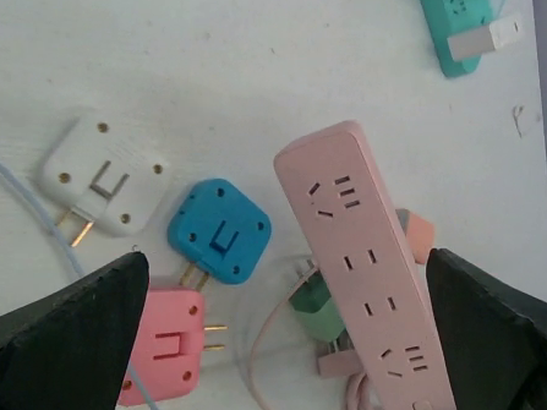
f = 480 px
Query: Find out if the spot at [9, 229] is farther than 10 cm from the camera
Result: Yes.
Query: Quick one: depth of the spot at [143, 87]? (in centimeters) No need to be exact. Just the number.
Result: 31
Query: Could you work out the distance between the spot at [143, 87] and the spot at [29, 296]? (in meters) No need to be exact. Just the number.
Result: 0.14
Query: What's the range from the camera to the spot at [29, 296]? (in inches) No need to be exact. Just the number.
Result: 11
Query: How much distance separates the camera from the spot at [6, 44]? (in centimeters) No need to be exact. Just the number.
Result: 26
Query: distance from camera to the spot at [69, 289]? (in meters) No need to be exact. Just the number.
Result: 0.12
